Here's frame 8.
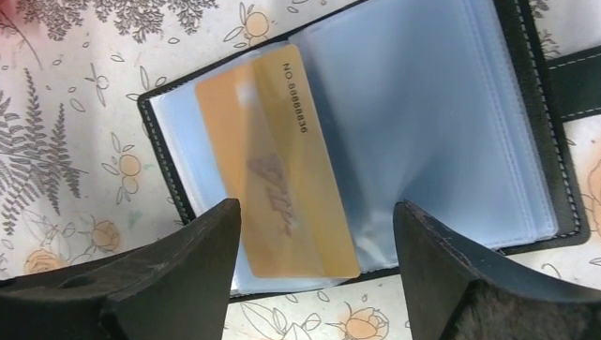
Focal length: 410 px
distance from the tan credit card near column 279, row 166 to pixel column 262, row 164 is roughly 0.8 cm
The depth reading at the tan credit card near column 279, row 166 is 15.2 cm.
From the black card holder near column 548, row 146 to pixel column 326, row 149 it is 7.5 cm.
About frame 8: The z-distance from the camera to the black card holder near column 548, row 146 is 13.1 cm.
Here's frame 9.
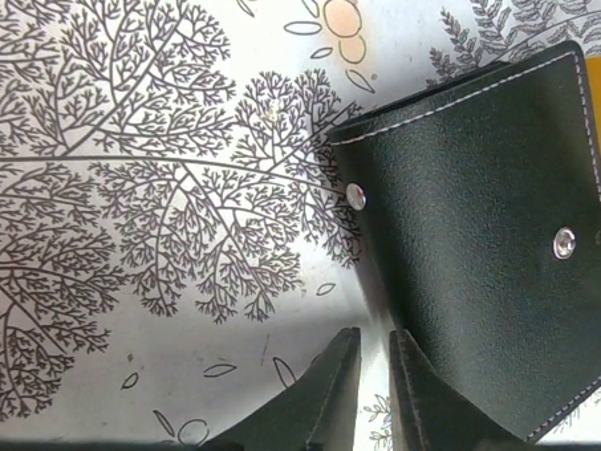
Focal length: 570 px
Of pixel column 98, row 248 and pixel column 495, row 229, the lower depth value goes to pixel column 98, row 248.
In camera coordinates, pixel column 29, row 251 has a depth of 11.3 cm.
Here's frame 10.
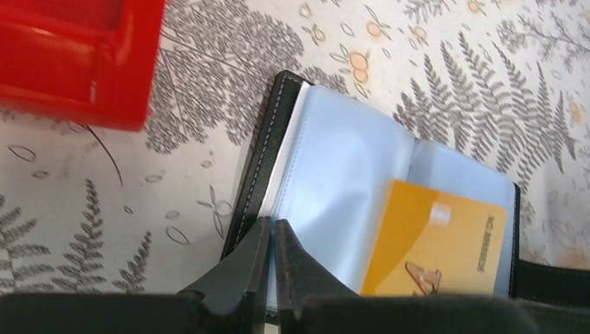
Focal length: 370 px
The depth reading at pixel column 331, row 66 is 18.5 cm.
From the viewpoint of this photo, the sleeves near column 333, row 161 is 16.3 cm away.
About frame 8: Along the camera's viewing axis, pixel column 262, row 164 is 15.6 cm out.
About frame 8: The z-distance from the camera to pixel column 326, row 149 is 14.5 cm.
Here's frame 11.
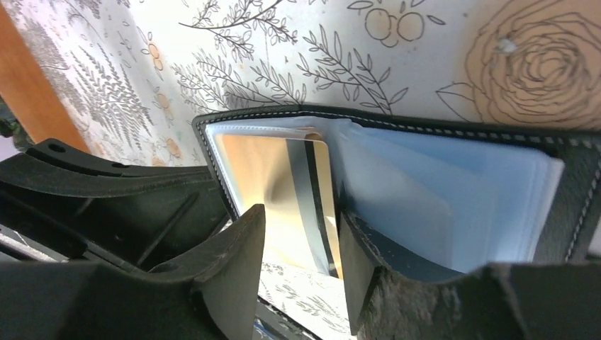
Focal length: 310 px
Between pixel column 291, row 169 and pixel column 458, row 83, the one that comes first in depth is pixel column 458, row 83.
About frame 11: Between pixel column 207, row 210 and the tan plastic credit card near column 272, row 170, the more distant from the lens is pixel column 207, row 210.
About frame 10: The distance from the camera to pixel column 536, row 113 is 24.9 cm.
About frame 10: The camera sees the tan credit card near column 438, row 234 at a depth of 16.4 cm.
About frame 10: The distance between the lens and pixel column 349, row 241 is 16.1 cm.
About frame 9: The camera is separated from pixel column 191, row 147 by 12.8 cm.
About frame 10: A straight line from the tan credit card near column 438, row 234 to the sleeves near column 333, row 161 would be 5.6 cm long.
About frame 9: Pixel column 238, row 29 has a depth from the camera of 13.1 cm.
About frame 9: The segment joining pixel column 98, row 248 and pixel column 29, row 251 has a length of 1.2 cm.
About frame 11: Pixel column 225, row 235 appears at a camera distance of 10.1 cm.
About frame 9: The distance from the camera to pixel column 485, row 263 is 14.2 cm.
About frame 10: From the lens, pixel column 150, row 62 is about 10.1 cm away.
